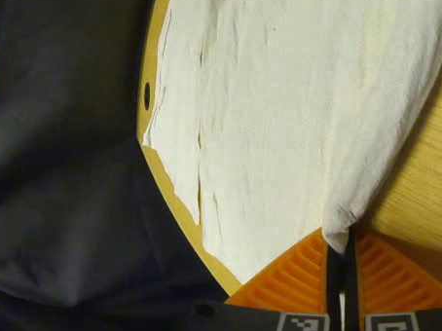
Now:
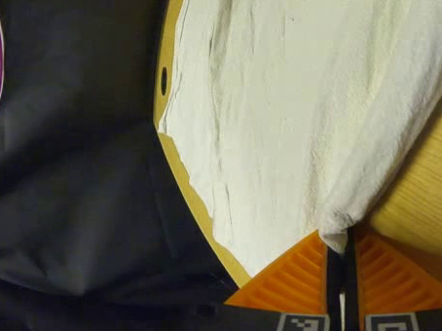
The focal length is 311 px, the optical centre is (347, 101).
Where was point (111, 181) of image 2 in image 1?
[97, 195]
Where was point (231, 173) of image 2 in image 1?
[215, 180]
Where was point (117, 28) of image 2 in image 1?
[100, 43]
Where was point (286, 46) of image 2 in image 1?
[264, 56]
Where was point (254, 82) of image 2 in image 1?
[235, 91]
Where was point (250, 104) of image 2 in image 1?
[232, 112]
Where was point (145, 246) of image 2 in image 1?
[133, 260]
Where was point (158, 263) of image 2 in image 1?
[146, 277]
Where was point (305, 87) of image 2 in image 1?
[282, 93]
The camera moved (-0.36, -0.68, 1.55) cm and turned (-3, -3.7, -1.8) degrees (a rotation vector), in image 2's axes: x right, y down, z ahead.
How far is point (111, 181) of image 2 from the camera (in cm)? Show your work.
In image 1: (97, 195)
Lens distortion: too large to triangulate
Depth ≈ 48.9 cm
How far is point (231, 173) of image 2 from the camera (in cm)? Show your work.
In image 1: (215, 180)
Lens distortion: too large to triangulate
Depth ≈ 23.8 cm
